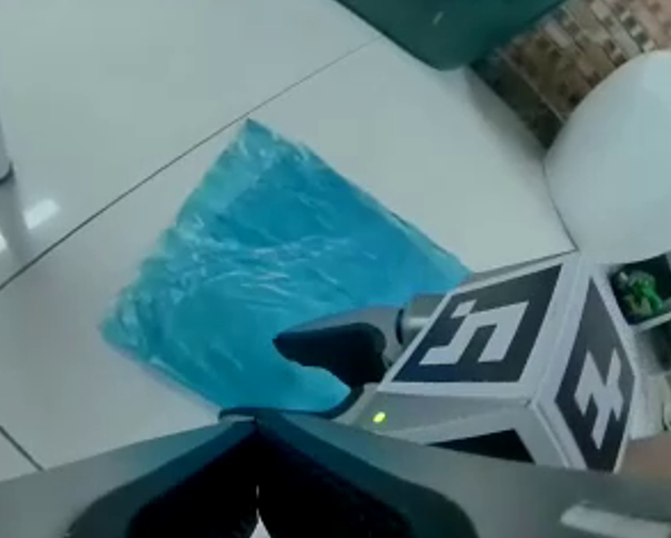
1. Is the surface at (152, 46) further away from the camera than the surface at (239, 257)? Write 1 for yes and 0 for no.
1
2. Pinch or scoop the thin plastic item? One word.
Pinch
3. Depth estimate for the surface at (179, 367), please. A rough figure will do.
24cm.
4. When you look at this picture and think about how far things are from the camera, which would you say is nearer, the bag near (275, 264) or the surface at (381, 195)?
The bag near (275, 264).
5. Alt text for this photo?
A gripper with black-and-white square markers reaches over a flat blue plastic sheet or bag on a pale tiled surface.
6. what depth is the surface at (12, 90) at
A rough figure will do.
22cm.
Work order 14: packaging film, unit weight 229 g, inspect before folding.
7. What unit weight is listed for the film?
The listed unit weight is 229 g.
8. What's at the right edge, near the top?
It's a smooth, rounded white object, only partly in view.
